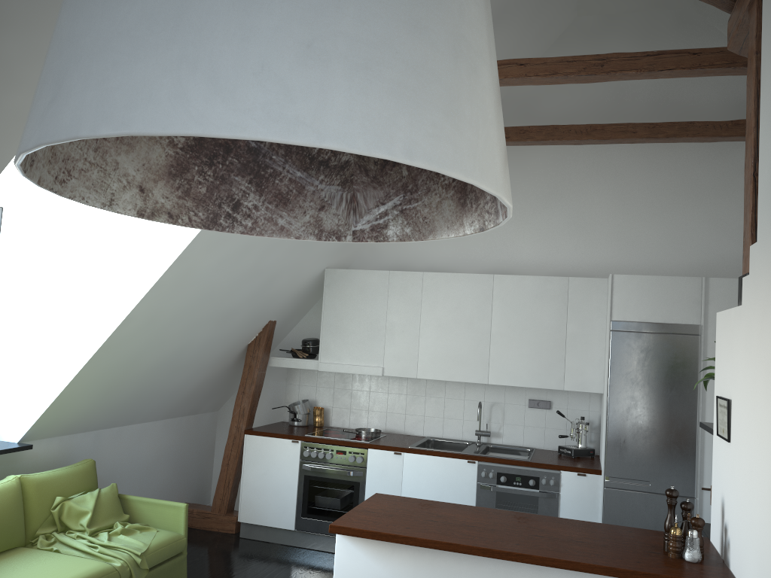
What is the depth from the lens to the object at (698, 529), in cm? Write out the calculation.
Edge pixels: (692, 517), (703, 560)
True span parallel to the image plane ≈ 19.5 cm
Apparent span = √((703 - 692)² + (560 - 517)²) = 44 px
Focal length ≈ 670 px
Distance = focal length · true span / apparent span = 670 · 19.5 / 44 = 296.9 cm
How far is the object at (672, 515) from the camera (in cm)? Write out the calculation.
Edge pixels: (670, 486), (667, 552)
True span parallel to the image plane ≈ 29.2 cm
Apparent span = √((670 - 667)² + (552 - 486)²) = 66 px
Distance = focal length · true span / apparent span = 670 · 29.2 / 66 = 296.4 cm
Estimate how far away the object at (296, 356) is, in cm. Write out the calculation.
Edge pixels: (286, 353), (317, 358)
True span parallel to the image plane ≈ 29.2 cm
Apparent span = √((317 - 286)² + (358 - 353)²) = 31 px
Distance = focal length · true span / apparent span = 670 · 29.2 / 31 = 631.1 cm
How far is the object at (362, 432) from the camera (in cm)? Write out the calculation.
Edge pixels: (344, 432), (382, 432)
True span parallel to the image plane ≈ 33.0 cm
Apparent span = 382 - 344 = 38 px
Distance = focal length · true span / apparent span = 670 · 33.0 / 38 = 581.8 cm
